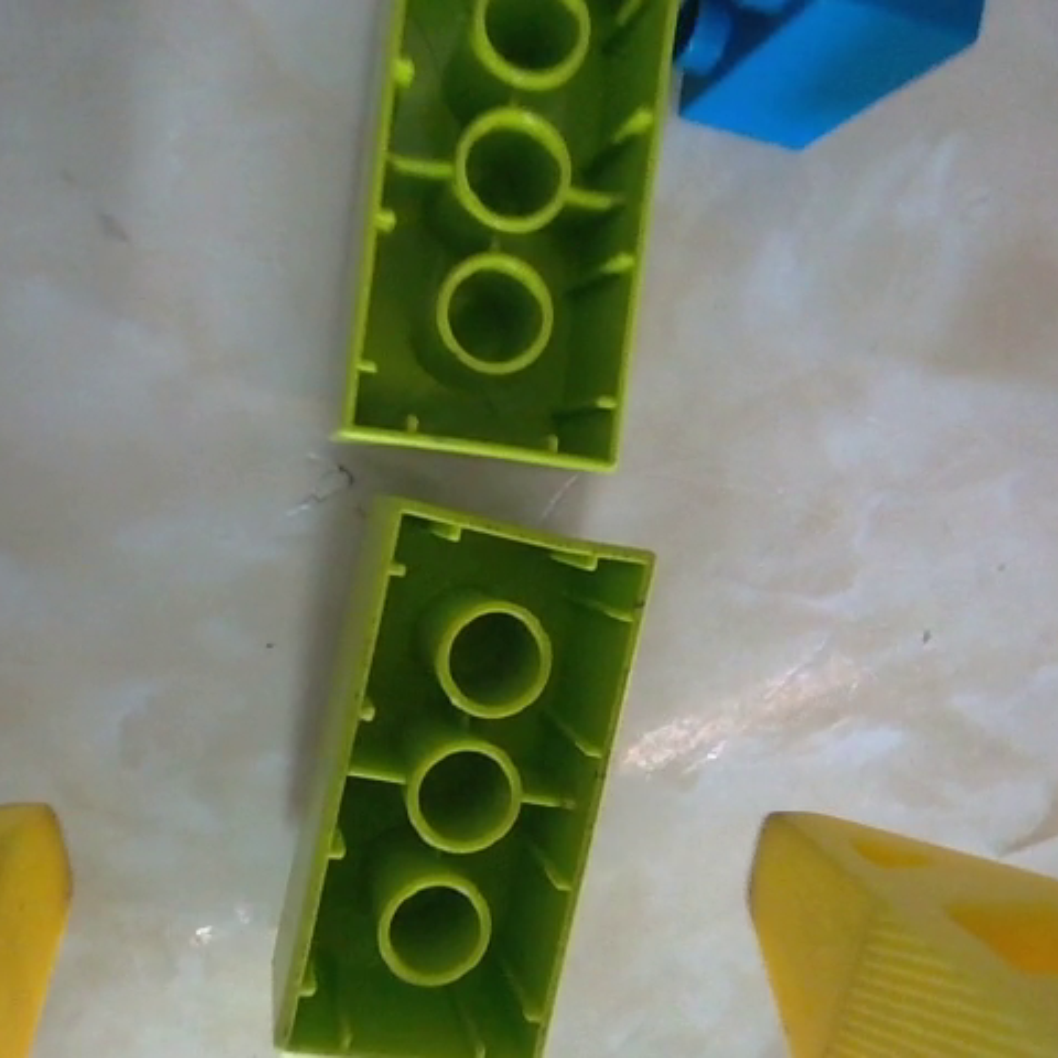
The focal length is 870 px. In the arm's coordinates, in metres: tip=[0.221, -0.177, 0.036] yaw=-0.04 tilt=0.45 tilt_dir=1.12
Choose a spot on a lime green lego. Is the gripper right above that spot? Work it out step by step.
Lime green lego: pixel (521, 109)
Where the gripper would land: (390, 813)
Error right in the picture ≈ 0.014 m
Error up in the picture ≈ 0.084 m
Picture right, in the arm's axes = (cos(yaw), sin(yaw)) = (cos(-0.04), sin(-0.04)) = (0.999, -0.040)
Picture up, in the arm's axes = (-sin(yaw), cos(yaw)) = (0.040, 0.999)
Move = error right × picture right + error up × picture up = 0.014 × (0.999, -0.040) + 0.084 × (0.040, 0.999) = (0.017, 0.083) m
New position = tip + move = (0.221, -0.177) + (0.017, 0.083) = (0.238, -0.094) m
Length of the move = √(0.017² + 0.083²) = 0.085 m
Lined up (within 0.02 m)? 0.085 ≥ 0.02, so no
